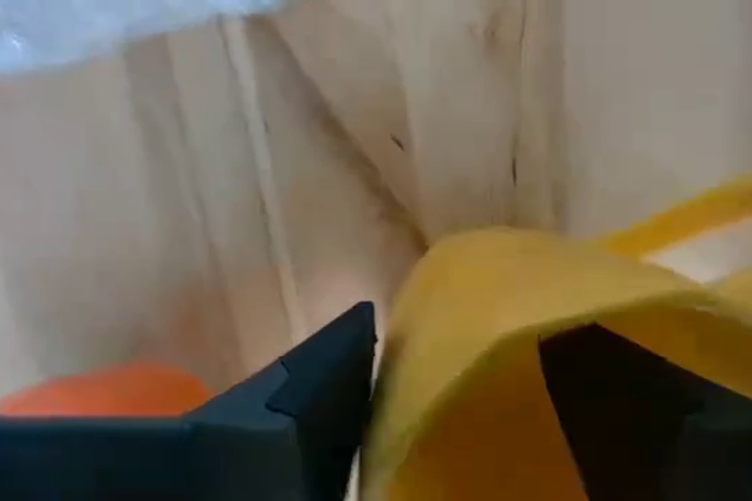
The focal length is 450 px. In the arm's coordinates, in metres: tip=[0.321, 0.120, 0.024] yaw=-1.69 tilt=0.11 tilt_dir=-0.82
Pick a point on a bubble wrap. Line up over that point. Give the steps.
Bubble wrap: pixel (43, 34)
Where the gripper would land: (448, 268)
Gap right in the image ≈ -0.109 m
Gap up in the image ≈ 0.070 m
Image right, in the arm's axes = (cos(yaw), sin(yaw)) = (cos(-1.69), sin(-1.69)) = (-0.119, -0.993)
Image up, in the arm's axes = (-sin(yaw), cos(yaw)) = (0.993, -0.119)
Move = gap right × image right + gap up × image up = -0.109 × (-0.119, -0.993) + 0.070 × (0.993, -0.119) = (0.082, 0.100) m
Target = tip + move = (0.321, 0.120) + (0.082, 0.100) = (0.403, 0.220) m
Distance to move = √(0.082² + 0.100²) = 0.129 m
Lined up before the move (within 0.02 m)? 0.129 ≥ 0.02, so no
